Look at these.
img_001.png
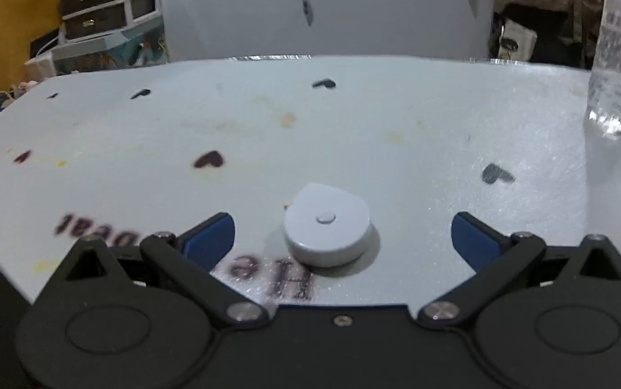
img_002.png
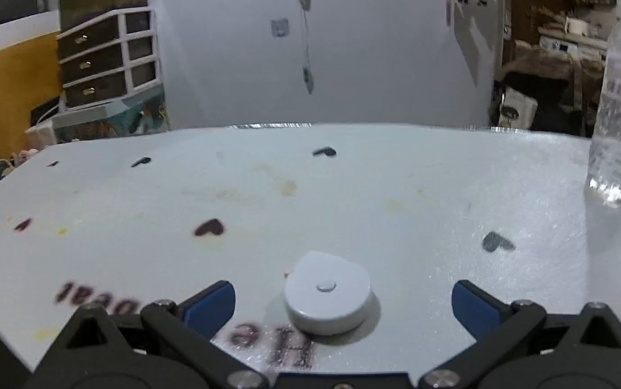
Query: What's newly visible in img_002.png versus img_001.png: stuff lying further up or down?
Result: up
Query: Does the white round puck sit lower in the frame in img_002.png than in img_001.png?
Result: yes
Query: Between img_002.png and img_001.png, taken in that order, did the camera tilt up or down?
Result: down
